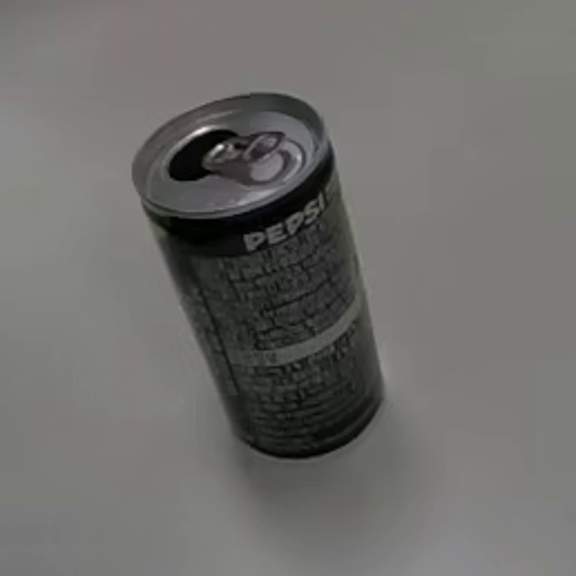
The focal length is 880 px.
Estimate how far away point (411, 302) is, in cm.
31.4
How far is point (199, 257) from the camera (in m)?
0.219
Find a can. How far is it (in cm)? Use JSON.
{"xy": [253, 224], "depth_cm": 21.1}
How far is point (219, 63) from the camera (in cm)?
48.4
